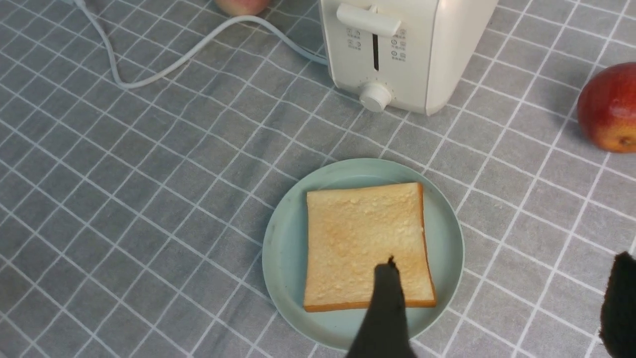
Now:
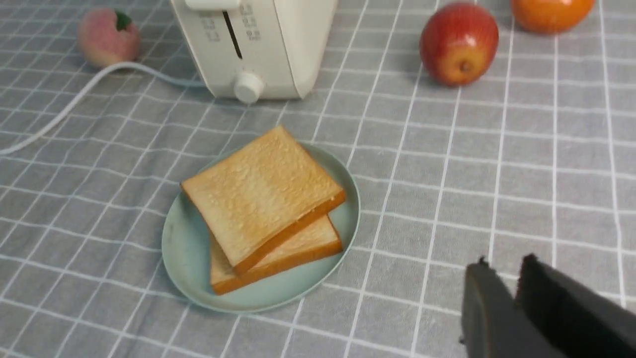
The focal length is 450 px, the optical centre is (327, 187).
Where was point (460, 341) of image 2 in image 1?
out of view
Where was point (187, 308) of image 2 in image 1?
[275, 313]
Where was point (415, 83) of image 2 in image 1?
[560, 128]
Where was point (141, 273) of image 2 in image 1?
[240, 261]
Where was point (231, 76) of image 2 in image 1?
[361, 82]
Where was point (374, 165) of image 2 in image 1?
[488, 217]
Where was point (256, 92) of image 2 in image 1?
[382, 105]
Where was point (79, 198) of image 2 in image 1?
[192, 162]
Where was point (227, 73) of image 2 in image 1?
[358, 78]
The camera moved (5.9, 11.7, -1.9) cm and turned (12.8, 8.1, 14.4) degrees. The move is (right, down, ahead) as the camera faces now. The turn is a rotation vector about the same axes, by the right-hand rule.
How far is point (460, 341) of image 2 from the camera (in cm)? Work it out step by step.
Same point in image 1: out of view, so can't triangulate
Estimated depth ≈ 33.2 cm
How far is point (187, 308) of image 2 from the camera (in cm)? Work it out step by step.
Same point in image 1: (275, 313)
Lens distortion: small
Without the rotation = (275, 313) rotated by (-12.8, -8.1, -14.4) degrees = (252, 453)
Shift in y = 453 - 308 = 145 px
Pixels from centre = 453 - 187 = 266 px
Depth = (focal length × move down - pixels from centre × move ahead) / shift = (450 × 11.7 - 266 × (-1.9)) / 145 = (5265 - (-505.4)) / 145 = 5770.4 / 145 = 39.8 cm
